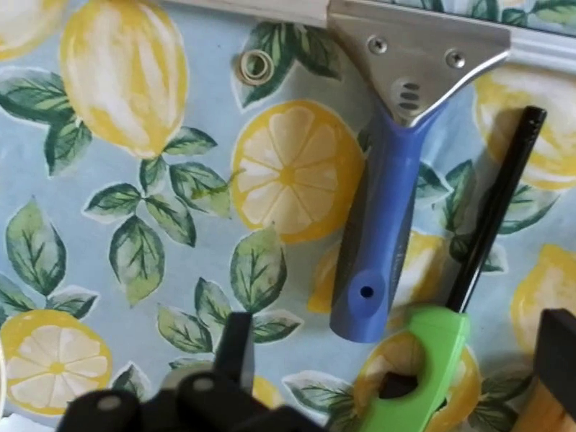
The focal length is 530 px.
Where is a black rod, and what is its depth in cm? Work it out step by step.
Pixel: (502, 190)
Edge pixels: (452, 309), (537, 107)
Apparent span = √((537 − 452)² + (309 − 107)²) = 219 px
Actual span ≈ 11.6 cm
Distance from the camera = focal length × actual span ÷ apparent span = 530 × 11.6 ÷ 219 = 28.1 cm
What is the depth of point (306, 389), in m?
0.334
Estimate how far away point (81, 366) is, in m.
0.338
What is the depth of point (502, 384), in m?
0.326
